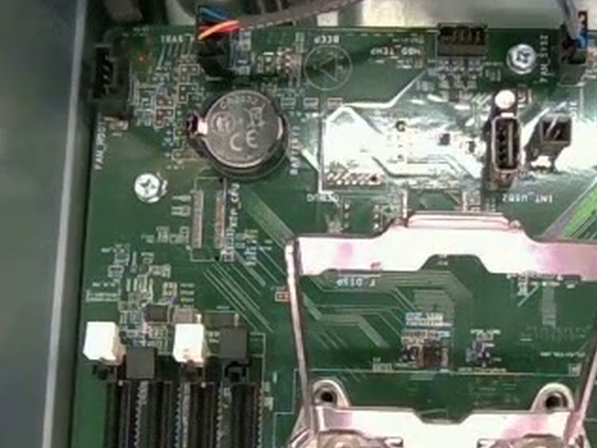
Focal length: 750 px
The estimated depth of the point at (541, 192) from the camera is 18.3cm.
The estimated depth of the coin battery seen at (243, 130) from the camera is 19.1cm.
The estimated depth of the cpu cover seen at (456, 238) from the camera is 12.9cm.
